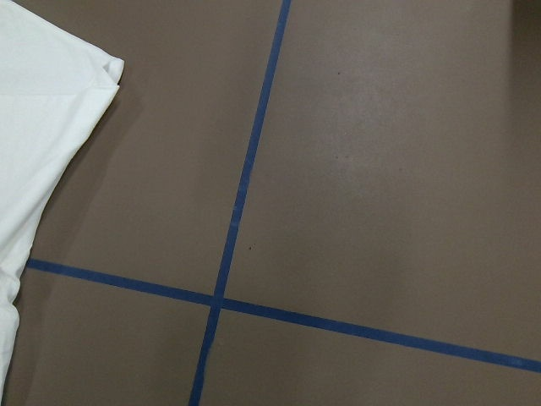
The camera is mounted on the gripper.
Query: How far is pixel 61,120 from where the picture was taken, in inches? Round it. Tell me briefly.
Result: About 17 in.
Query: Give me the direct distance from pixel 428,78 to pixel 180,66. Use inches. Round it. Tell me briefly.
Result: I get 11 in.
Query: How far does pixel 521,73 lie from the point of view of this shot, in inches? Round it. Tell me briefly.
Result: 17 in.
Query: how far apart pixel 198,74 and pixel 284,116
Use inches. Round it. Tell me briefly.
Result: Looks like 4 in.
Query: Estimate the distance that separates pixel 61,120 and pixel 206,75. Use inches. Round it. Tell me briefly.
Result: Just about 7 in.
